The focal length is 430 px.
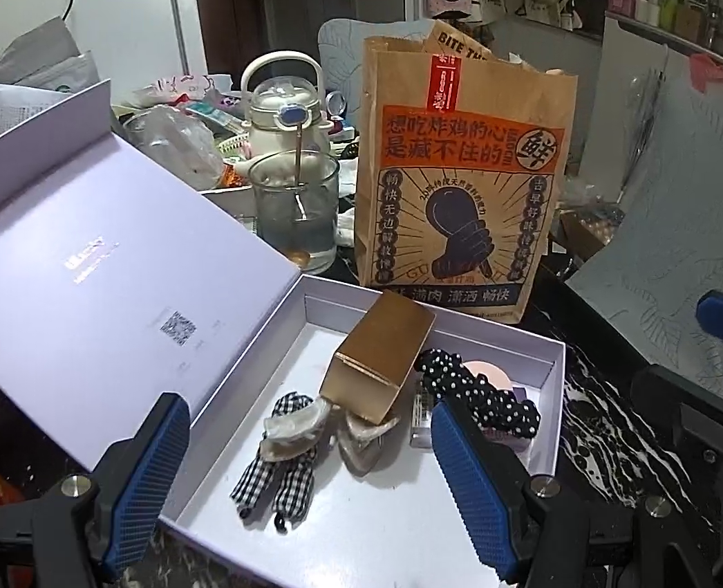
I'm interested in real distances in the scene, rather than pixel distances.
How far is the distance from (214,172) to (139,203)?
13.7 cm

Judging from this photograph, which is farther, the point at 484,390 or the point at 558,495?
the point at 484,390

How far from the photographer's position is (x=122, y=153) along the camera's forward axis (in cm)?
31.2

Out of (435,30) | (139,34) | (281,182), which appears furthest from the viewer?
(139,34)

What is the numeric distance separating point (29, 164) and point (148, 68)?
66.4 centimetres

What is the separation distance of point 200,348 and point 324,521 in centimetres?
14.3

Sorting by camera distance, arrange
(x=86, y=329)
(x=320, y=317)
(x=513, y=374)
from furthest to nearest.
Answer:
(x=320, y=317), (x=513, y=374), (x=86, y=329)

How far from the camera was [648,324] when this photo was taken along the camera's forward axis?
0.703 meters

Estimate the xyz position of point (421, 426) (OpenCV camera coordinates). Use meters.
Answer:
(0.044, 0.093, 0.290)

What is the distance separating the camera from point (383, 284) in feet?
1.138

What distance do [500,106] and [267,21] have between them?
379.7 cm

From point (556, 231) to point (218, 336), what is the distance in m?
1.565

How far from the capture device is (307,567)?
226mm

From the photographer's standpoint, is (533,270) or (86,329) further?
(533,270)

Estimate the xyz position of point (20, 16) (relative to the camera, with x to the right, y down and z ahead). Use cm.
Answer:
(-65.8, -56.5, 50.0)

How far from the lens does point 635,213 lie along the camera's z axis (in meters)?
0.729

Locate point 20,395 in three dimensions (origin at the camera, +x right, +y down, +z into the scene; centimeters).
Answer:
(-19.9, 6.2, 18.6)

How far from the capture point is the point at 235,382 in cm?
28.1

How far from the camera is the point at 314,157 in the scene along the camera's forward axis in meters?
0.431

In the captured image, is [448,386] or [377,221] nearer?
[448,386]

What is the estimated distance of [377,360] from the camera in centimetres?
25.2

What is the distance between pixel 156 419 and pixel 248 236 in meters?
0.260

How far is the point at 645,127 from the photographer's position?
1227mm
